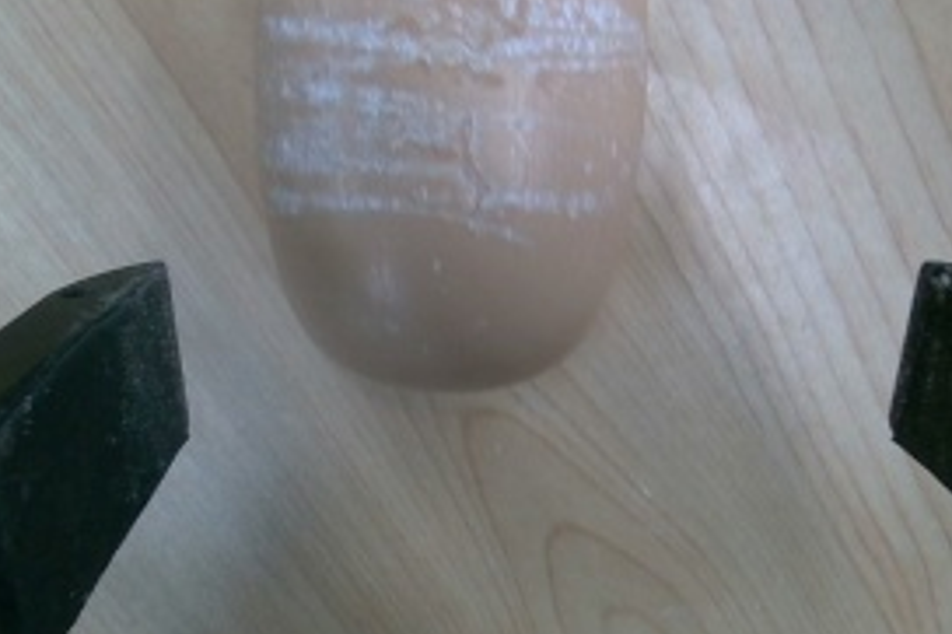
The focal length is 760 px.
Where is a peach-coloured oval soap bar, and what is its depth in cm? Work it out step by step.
Position in the image: (453, 113)
Edge pixels: (260, 120), (642, 120)
Size in the image = 642 - 260 = 382 px
True size ~ 5.4 cm
Distance = focal length * true size / size in the image = 760 * 5.4 / 382 = 10.7 cm
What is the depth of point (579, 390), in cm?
14.1
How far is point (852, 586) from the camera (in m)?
0.15
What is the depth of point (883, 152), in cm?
13.1
